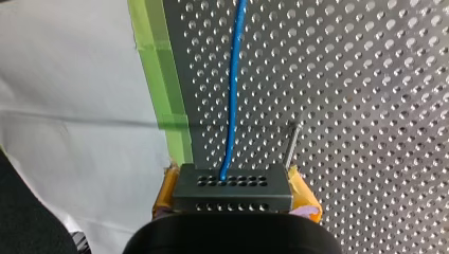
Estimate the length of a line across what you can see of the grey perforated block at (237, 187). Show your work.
Actual size ≈ 4.1 cm
Edge pixels: (175, 187), (289, 187)
Apparent size = 289 - 175 = 114 px
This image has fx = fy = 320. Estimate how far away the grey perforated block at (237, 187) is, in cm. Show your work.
Distance from the camera = focal length · actual size / apparent size = 320 · 4.1 / 114 = 11.5 cm
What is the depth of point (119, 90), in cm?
47.4
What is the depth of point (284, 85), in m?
0.389
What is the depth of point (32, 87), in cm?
53.5
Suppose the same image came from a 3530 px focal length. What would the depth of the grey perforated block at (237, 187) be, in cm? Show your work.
Distance from the camera = focal length · actual size / apparent size = 3530 · 4.1 / 114 = 127.0 cm
